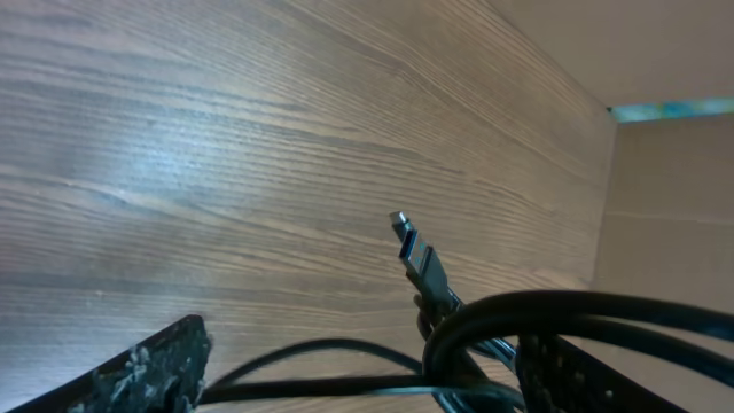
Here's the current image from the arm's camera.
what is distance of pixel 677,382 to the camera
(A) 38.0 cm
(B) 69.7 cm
B
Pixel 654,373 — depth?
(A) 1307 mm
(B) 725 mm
B
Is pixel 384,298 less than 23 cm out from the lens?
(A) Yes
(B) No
B
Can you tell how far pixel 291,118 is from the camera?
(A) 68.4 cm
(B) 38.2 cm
B
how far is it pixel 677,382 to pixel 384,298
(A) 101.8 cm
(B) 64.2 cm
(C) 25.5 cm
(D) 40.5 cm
B
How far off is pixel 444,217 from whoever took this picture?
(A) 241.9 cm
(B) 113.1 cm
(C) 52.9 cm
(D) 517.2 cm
C
